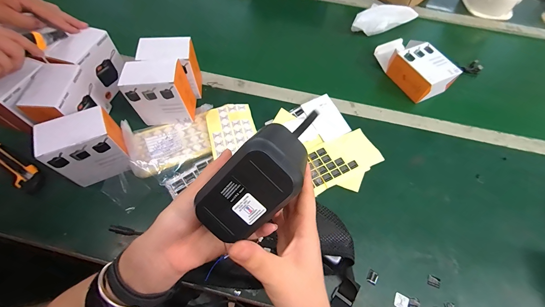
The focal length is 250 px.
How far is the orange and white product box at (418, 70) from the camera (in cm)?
61.1
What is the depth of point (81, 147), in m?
0.39
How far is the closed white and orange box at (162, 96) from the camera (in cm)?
48.3
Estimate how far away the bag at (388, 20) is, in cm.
70.6
